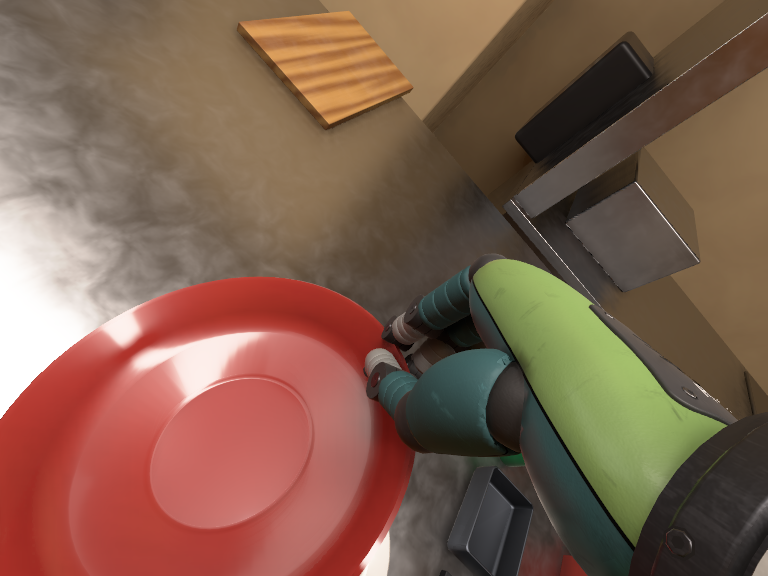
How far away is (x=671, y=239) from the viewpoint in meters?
1.252

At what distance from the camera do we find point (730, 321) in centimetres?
192.3

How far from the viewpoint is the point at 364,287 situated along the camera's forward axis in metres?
0.775

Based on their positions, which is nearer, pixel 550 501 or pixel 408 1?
pixel 550 501

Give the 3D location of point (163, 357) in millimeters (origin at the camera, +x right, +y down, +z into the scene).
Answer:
(-127, 40, 218)

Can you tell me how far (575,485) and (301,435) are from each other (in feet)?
0.499

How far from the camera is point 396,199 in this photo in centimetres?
95.0

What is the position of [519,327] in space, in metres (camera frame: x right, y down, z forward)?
(0.036, 0.010, 0.100)

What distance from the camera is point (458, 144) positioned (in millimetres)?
2116

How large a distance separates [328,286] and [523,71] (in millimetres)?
1639

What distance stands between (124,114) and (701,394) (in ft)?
2.668

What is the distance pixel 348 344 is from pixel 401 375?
7.2 centimetres

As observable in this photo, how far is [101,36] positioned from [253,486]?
855 mm

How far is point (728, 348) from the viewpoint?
1907 millimetres

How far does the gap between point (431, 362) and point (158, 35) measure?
90.0cm

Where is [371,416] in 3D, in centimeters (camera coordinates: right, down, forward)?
(-0.6, 6.6, 19.4)

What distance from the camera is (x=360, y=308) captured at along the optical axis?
0.706ft

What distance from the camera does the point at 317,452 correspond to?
0.186 meters

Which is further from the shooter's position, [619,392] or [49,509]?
[49,509]

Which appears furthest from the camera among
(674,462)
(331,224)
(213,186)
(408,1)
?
(408,1)

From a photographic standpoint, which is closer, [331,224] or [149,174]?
[149,174]

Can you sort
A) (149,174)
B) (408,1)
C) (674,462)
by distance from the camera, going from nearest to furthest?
(674,462) → (149,174) → (408,1)

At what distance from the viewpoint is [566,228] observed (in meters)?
1.397
